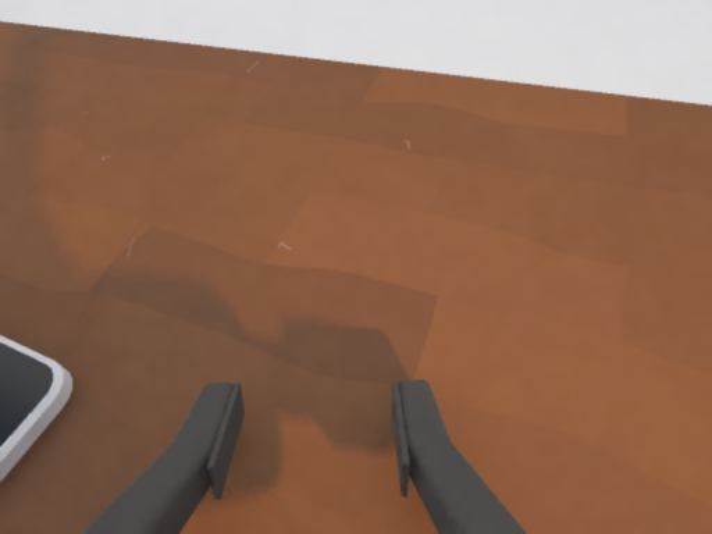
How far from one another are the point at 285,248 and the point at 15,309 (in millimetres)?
101

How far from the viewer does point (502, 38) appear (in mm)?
2183

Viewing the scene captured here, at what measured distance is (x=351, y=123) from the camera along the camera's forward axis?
22.2 cm

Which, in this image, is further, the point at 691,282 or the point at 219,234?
the point at 219,234

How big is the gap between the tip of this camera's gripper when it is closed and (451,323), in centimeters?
5.0

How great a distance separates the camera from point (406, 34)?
2.287 m

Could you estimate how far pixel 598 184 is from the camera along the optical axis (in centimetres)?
18.2

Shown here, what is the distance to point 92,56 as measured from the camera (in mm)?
292

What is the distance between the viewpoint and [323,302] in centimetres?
15.6

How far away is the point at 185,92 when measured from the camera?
254 mm

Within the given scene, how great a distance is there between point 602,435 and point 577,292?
0.048 m

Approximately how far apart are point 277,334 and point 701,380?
0.128 m

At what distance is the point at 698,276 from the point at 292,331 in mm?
138

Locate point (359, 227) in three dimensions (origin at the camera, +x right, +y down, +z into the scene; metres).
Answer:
(0.001, -0.016, 0.177)

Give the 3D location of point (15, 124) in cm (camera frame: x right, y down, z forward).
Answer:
(-18.6, -7.8, 24.6)

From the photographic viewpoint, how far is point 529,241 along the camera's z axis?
0.166 meters

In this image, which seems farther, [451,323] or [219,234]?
[219,234]

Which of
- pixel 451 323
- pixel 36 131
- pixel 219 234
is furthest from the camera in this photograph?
pixel 36 131

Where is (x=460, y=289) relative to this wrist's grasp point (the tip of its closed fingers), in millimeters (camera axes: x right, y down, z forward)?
(47, -29, 29)

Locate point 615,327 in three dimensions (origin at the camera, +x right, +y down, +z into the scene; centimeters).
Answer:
(8.2, 1.9, 14.2)

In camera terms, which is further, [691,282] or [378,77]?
[378,77]

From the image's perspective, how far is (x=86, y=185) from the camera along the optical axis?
0.207 metres

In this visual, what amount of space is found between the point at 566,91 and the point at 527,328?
14.5 cm

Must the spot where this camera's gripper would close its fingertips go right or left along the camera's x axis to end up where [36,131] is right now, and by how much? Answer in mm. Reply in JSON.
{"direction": "left", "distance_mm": 160}

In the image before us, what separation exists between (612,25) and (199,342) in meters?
2.688

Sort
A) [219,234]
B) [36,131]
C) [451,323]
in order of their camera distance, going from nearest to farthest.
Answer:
[451,323], [219,234], [36,131]
